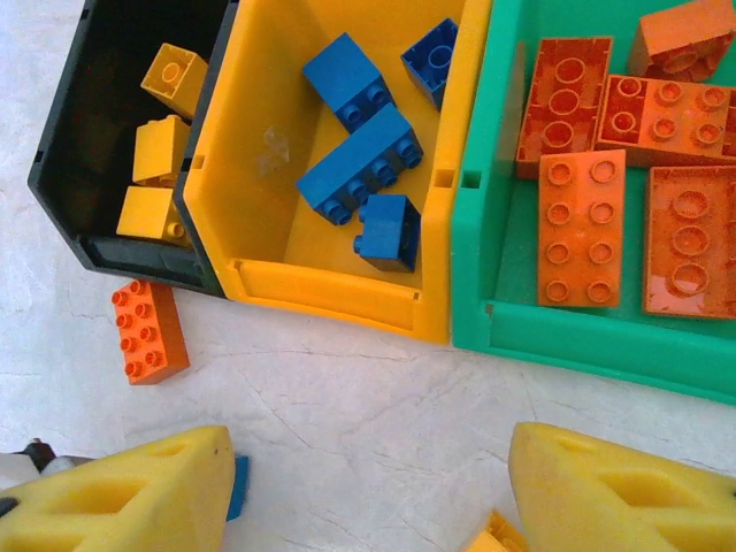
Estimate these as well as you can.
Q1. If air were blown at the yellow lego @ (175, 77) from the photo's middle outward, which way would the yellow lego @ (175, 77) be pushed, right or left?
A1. left

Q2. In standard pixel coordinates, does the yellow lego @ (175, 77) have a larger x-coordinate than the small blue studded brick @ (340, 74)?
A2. no

